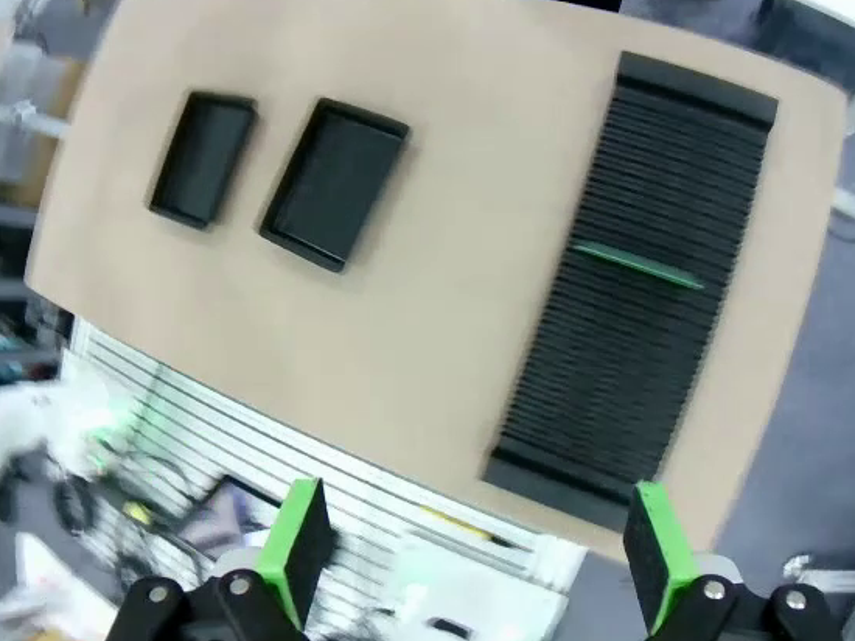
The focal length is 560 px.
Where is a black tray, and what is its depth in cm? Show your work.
Position in the image: (347, 153)
Opposite edges: (297, 255), (366, 111)
Size in pixels = sqrt((366 - 297)^2 + (255 - 111)^2) = 160 px
Real size: about 19.1 cm
Depth = focal length * real size / size in pixels = 560 * 19.1 / 160 = 66.8 cm
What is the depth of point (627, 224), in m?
0.56
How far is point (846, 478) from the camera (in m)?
1.30
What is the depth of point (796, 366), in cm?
134.8
